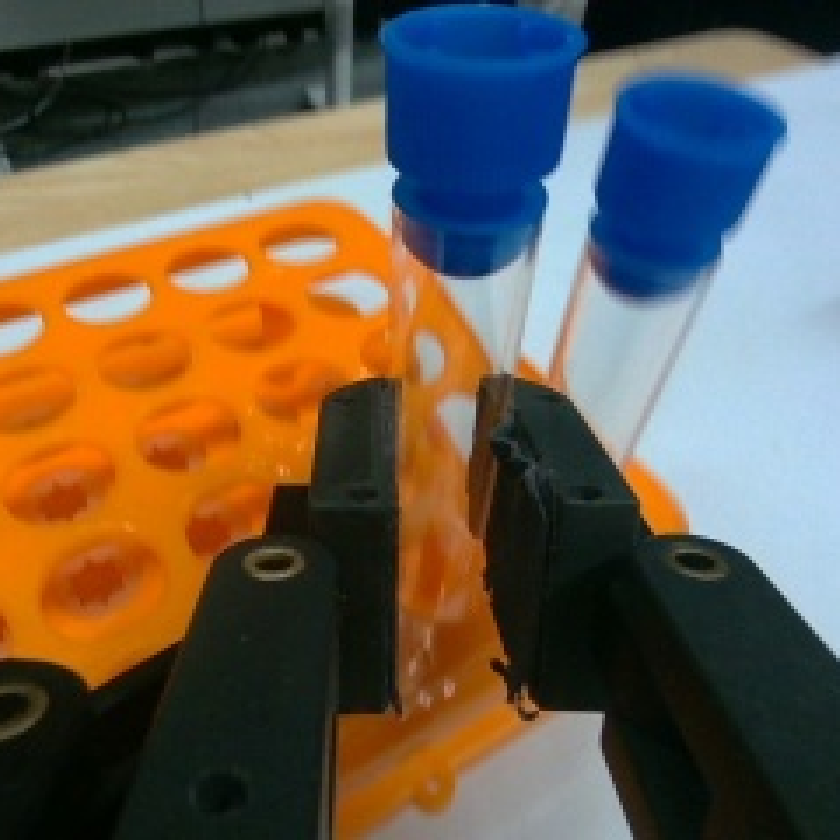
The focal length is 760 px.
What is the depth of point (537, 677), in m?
0.081
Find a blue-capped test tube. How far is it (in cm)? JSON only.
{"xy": [694, 134], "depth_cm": 7.4}
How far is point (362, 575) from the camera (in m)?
0.079
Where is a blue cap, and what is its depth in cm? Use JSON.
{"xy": [484, 61], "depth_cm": 5.0}
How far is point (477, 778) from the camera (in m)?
0.140
